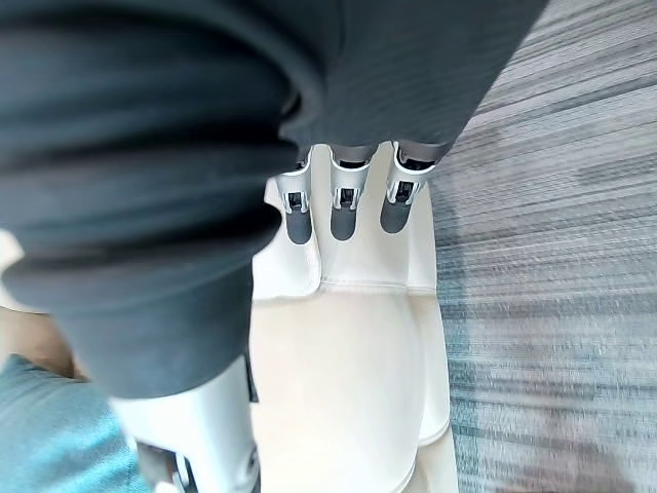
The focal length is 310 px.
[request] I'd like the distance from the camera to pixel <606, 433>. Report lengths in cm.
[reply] 47.4cm from the camera.
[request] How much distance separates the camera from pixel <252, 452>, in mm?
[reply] Roughly 71mm from the viewpoint.
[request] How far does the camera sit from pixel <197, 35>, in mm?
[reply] Approximately 41mm.
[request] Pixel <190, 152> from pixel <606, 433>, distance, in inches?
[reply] Close to 27.3in.
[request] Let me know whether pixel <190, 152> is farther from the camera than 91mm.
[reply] no
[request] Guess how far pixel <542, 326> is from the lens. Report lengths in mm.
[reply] Pixel <542, 326> sits about 523mm away.
